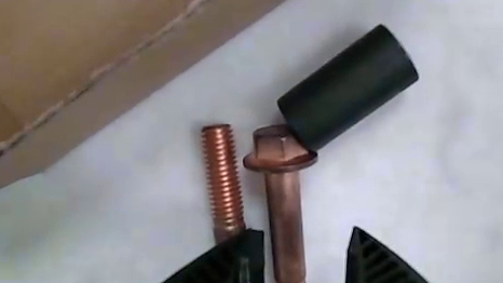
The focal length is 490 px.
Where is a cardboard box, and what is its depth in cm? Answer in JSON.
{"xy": [93, 14], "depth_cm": 14.8}
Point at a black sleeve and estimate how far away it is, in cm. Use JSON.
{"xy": [349, 86], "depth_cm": 12.8}
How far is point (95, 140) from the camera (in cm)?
15.4
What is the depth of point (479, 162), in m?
0.147
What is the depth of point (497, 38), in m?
0.140
